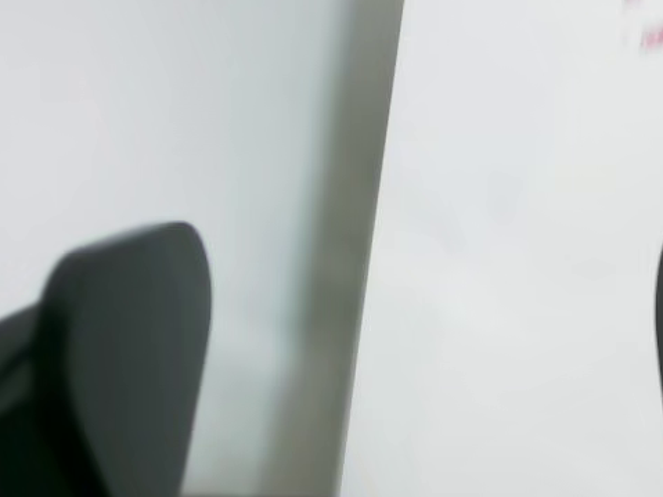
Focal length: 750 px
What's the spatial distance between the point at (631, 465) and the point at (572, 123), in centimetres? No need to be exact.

15

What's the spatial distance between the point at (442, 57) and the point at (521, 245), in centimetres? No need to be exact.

13

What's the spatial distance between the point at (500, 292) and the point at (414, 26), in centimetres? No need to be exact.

18

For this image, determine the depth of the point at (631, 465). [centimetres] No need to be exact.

26

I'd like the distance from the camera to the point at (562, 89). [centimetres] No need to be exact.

34

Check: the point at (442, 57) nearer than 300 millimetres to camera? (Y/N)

N.

